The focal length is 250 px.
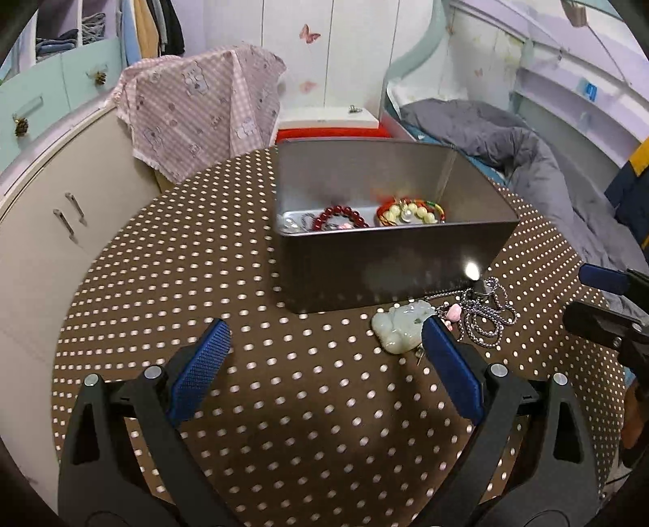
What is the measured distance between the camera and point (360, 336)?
0.139 metres

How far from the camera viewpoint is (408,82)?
127.9 cm

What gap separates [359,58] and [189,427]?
168.4 centimetres

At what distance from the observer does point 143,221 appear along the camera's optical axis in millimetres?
194

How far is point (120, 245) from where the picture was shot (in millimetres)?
174

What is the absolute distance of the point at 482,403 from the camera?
55 mm

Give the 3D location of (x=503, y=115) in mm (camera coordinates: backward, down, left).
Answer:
(-1062, -817, -1071)

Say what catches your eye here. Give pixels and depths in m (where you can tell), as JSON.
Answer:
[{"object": "small pink charm", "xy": [453, 312], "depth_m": 0.140}, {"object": "pale jade pendant", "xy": [399, 326], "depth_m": 0.136}, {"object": "silver chain", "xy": [489, 313]}, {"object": "round dotted table", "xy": [203, 259], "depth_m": 0.170}, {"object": "dark metal box", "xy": [390, 263], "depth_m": 0.122}, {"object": "yellow-green bead bracelet", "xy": [411, 211]}]

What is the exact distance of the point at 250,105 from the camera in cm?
70.0

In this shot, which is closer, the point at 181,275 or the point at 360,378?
the point at 360,378

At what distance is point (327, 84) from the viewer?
4.250ft

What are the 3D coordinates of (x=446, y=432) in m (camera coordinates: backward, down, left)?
(-0.098, 0.099, -0.066)

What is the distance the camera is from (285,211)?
19.6 cm

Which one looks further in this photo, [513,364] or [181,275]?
[181,275]

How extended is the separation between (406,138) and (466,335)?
1.256 meters

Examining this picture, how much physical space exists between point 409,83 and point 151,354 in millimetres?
1755

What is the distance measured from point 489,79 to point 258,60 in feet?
5.292

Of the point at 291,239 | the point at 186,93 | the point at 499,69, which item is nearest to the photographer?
the point at 291,239
